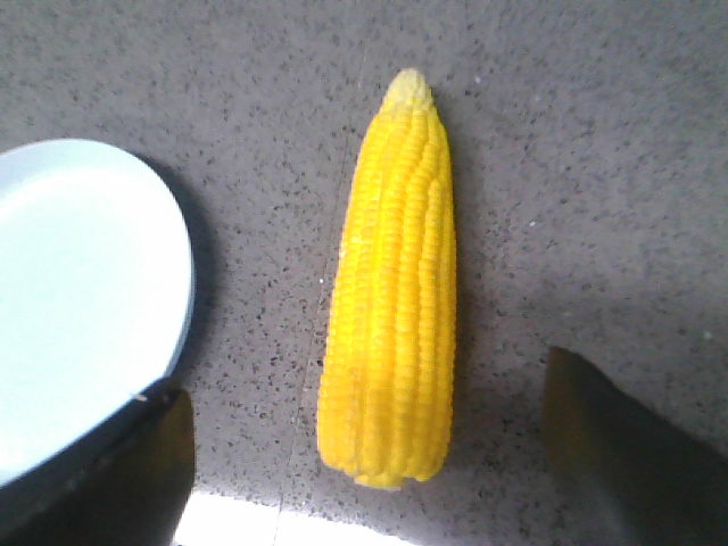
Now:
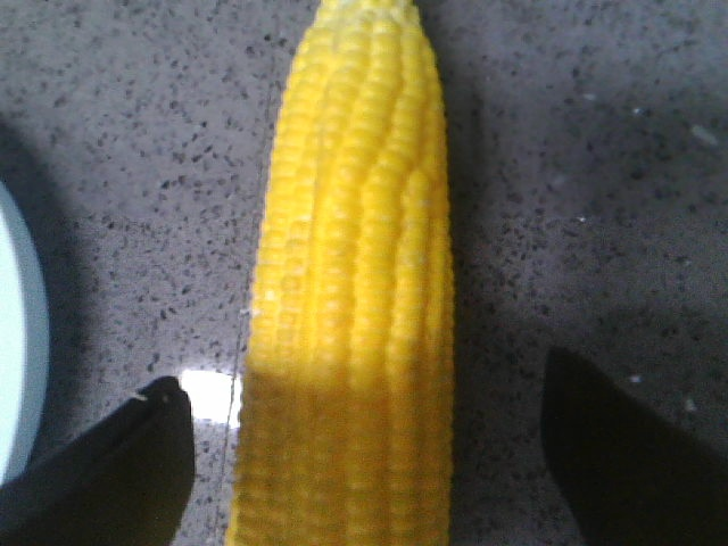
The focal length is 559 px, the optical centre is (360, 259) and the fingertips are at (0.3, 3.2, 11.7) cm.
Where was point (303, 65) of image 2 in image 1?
[374, 129]
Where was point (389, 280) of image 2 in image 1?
[421, 229]
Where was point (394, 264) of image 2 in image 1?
[424, 222]
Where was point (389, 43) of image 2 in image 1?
[421, 119]
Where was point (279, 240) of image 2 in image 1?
[360, 212]
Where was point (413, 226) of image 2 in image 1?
[434, 205]
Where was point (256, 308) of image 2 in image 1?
[344, 251]
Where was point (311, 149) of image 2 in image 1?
[379, 166]
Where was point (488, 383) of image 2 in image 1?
[477, 319]
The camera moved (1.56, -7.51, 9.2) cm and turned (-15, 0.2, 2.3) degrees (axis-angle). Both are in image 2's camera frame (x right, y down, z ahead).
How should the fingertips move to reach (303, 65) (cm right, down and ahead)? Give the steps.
In image 1: (374, 129)
Lens distortion: small
With the camera's turn undone = (374, 129) rotated by (15, -0.2, -2.3) degrees = (364, -40)
Disparity in y = -40 − 65 = -105 px
Pixels from centre = -40 − 259 = -299 px
Depth = (focal length × move down − pixels from centre × move ahead) ÷ disparity = (559 × (-7.51) − (-299) × 9.2) ÷ (-105) = (-4198.09 − (-2750.8)) ÷ (-105) = -1447.29 ÷ (-105) = 13.8 cm
Right of the camera = (x − centre x) × depth ÷ focal length = (303 − 360) × 13.8 ÷ 559 = -1.4 cm
Down from the camera = (y − centre y) × depth ÷ focal length = (65 − 259) × 13.8 ÷ 559 = -4.8 cm
Offset = (right, down, depth) − fingertips = (-1.4, -4.8, 13.8) − (0.3, 3.2, 11.7) = (-1.7, -8.0, 2.1) cm
Between the fingers? no
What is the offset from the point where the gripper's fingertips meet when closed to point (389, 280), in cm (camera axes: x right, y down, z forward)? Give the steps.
In image 1: (421, 229)
Lens distortion: small
With the camera's turn undone = (421, 229) rotated by (15, -0.2, -2.3) degrees = (418, 74)
Disparity in y = 74 − 280 = -206 px
Pixels from centre = 74 − 259 = -185 px
Depth = (focal length × move down − pixels from centre × move ahead) ÷ disparity = (559 × (-7.51) − (-185) × 9.2) ÷ (-206) = (-4198.09 − (-1702)) ÷ (-206) = -2496.09 ÷ (-206) = 12.1 cm
Right of the camera = (x − centre x) × depth ÷ focal length = (389 − 360) × 12.1 ÷ 559 = 0.6 cm
Down from the camera = (y − centre y) × depth ÷ focal length = (280 − 259) × 12.1 ÷ 559 = 0.5 cm
Offset = (right, down, depth) − fingertips = (0.6, 0.5, 12.1) − (0.3, 3.2, 11.7) = (0.3, -2.7, 0.4) cm
Between the fingers? no
